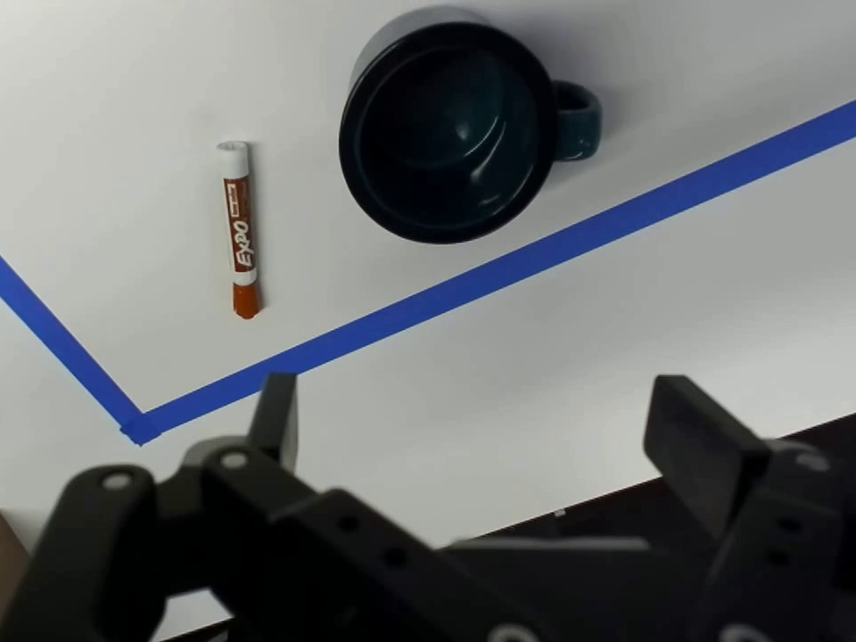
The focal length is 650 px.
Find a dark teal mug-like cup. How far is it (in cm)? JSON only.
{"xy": [448, 133], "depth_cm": 37.8}
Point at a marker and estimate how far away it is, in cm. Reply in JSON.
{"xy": [241, 231], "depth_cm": 41.3}
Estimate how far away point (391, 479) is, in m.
0.557
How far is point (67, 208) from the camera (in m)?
0.422
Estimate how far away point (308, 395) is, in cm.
50.7
